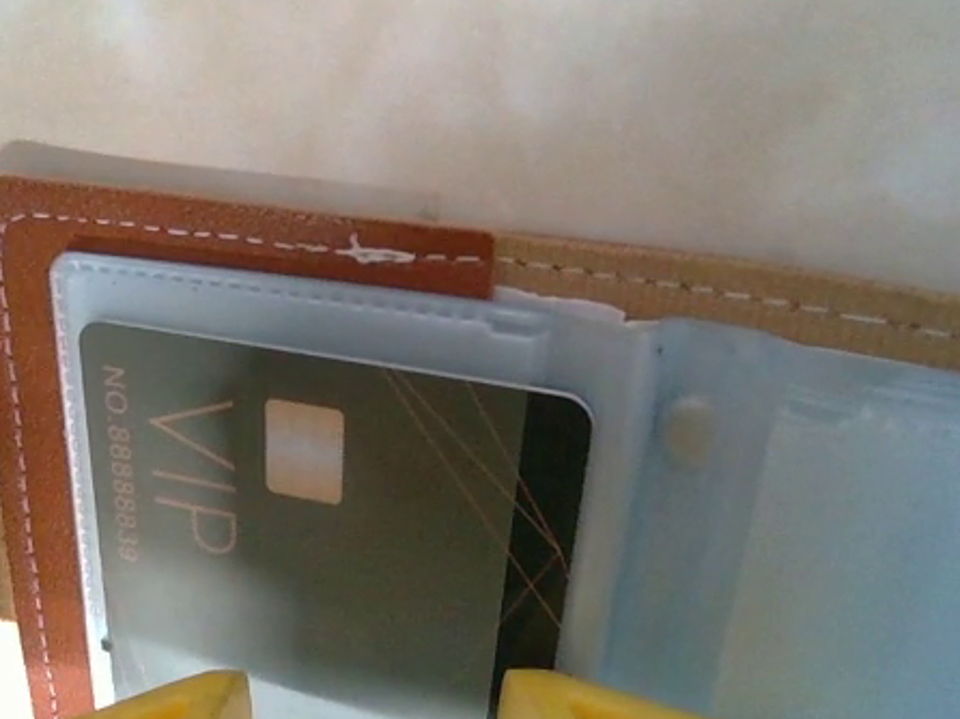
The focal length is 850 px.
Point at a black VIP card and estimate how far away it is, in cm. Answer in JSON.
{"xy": [339, 530], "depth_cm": 9.2}
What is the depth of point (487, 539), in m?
0.087
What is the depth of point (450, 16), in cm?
7.5
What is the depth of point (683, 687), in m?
0.090
